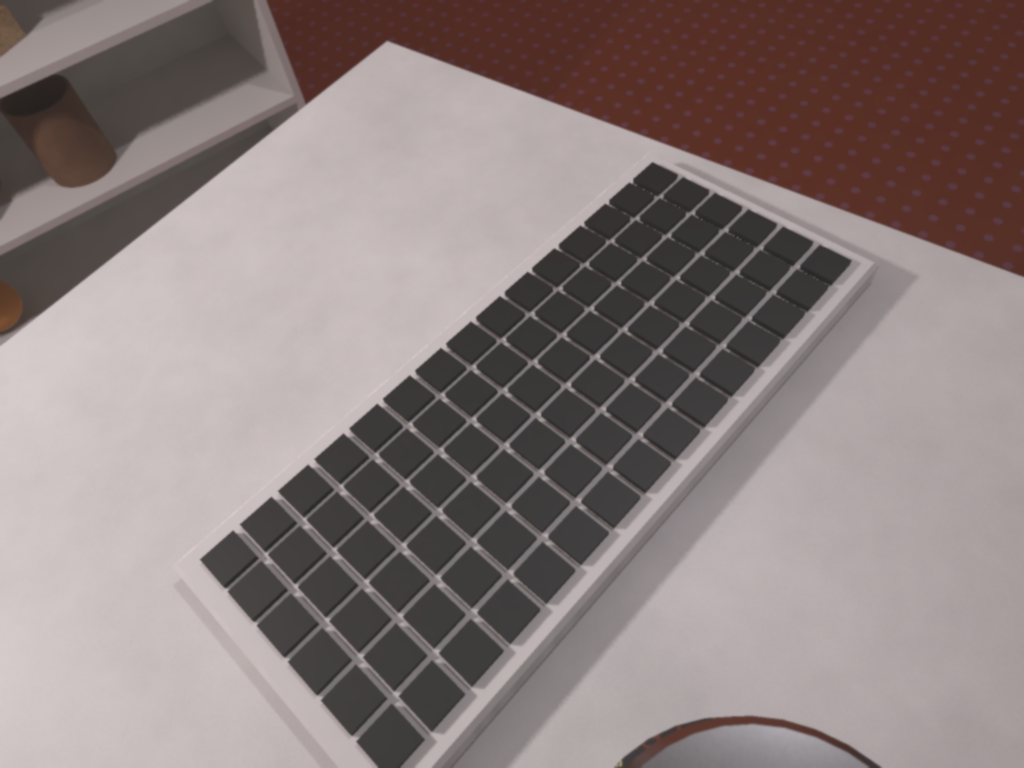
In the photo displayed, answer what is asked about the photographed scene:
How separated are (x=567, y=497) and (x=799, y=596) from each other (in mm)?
92

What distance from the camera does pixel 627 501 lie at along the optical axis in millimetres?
287

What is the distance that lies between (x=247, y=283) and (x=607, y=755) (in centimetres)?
28.2

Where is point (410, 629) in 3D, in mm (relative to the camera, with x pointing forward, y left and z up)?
(271, 36, -88)

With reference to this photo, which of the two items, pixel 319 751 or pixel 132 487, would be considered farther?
pixel 132 487

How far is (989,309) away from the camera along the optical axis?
33.8 cm

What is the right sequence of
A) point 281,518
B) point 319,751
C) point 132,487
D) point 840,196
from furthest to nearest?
point 840,196, point 132,487, point 281,518, point 319,751

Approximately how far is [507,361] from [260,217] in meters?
0.186

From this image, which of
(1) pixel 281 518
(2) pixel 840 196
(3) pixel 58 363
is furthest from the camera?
(2) pixel 840 196

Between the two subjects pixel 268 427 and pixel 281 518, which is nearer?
pixel 281 518

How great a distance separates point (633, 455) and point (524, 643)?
0.083 meters

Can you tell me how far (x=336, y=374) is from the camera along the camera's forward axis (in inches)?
14.01

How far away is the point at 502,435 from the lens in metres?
0.308

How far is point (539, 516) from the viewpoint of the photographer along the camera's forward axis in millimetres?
287

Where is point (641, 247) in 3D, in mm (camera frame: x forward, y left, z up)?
(357, -61, 64)

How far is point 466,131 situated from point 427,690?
0.315 metres

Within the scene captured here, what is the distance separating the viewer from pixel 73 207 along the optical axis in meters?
0.935

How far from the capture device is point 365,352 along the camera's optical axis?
361 mm

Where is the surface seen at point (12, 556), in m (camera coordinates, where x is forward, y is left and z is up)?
(0.320, 0.211, -0.073)

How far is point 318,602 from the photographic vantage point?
27.7 centimetres

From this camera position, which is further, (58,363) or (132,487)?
(58,363)

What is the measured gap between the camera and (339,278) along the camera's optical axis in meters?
0.390

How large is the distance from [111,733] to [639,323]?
10.22 inches
